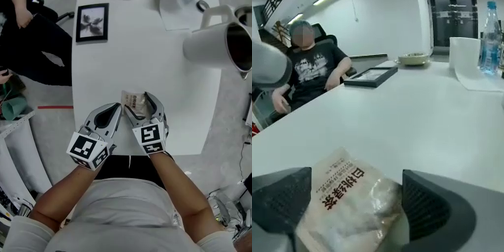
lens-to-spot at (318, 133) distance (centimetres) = 17
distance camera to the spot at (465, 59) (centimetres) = 29
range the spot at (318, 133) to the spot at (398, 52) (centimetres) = 363
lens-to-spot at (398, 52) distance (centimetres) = 308
